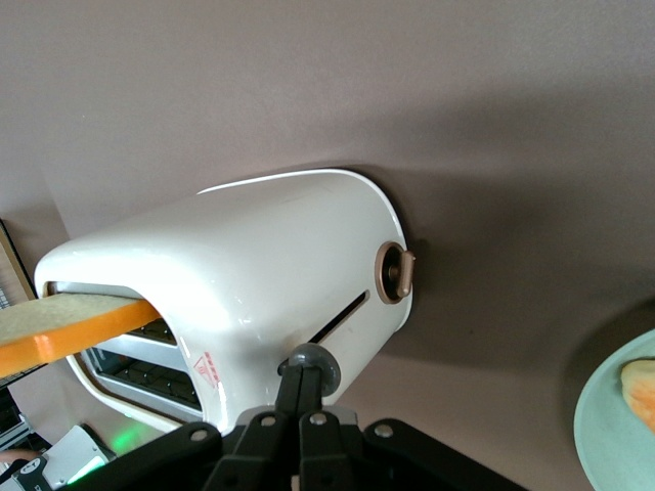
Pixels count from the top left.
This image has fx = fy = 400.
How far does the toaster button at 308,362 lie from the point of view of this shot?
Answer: The depth is 0.160 metres.
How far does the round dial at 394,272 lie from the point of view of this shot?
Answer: The depth is 0.249 metres.
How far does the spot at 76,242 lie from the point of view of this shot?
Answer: The depth is 0.237 metres.
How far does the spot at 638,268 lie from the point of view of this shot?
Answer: The depth is 0.215 metres.
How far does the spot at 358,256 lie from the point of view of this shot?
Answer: The depth is 0.226 metres.
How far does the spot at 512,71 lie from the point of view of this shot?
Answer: The depth is 0.215 metres.
